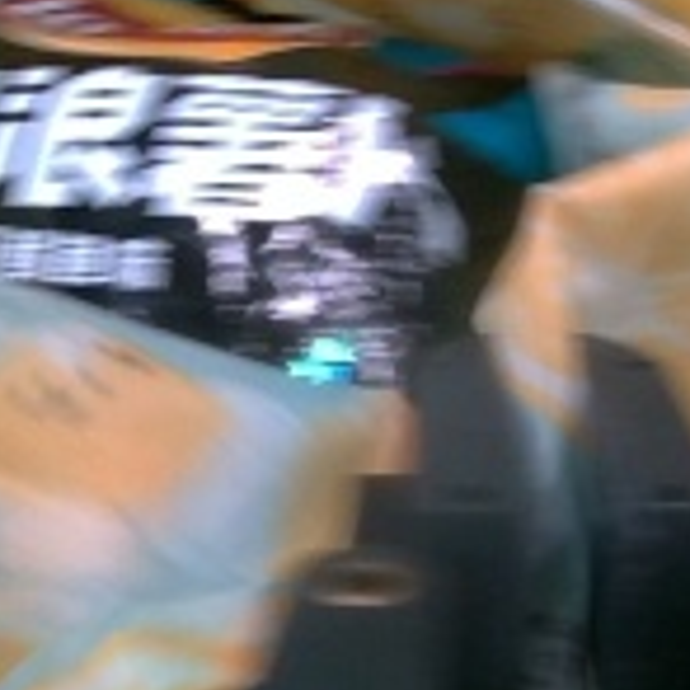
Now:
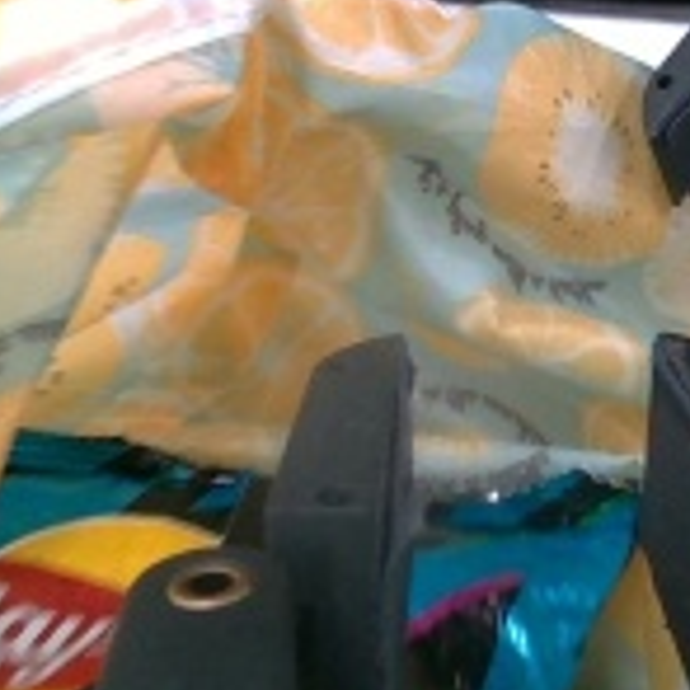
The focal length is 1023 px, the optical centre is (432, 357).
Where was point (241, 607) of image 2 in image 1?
on the gripper
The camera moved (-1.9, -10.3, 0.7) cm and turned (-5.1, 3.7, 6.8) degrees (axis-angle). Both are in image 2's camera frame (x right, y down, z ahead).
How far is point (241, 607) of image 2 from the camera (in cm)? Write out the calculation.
In image 1: it moves with the camera, so can't triangulate
Depth by eye ≈ 6.7 cm
